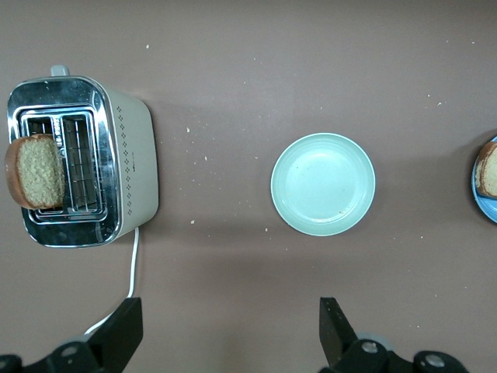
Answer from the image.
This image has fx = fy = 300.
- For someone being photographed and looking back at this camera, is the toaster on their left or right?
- right
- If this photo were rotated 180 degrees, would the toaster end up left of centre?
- no
